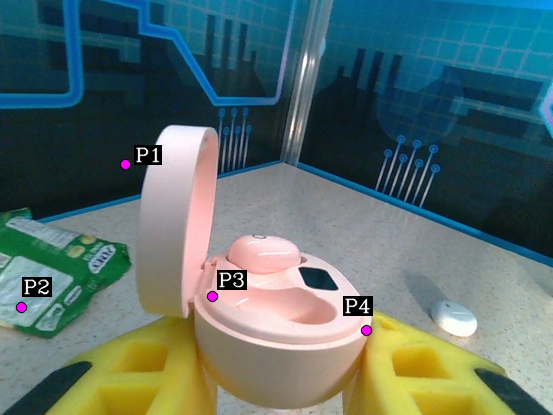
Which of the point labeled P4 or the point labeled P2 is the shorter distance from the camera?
the point labeled P4
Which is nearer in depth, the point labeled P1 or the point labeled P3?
the point labeled P3
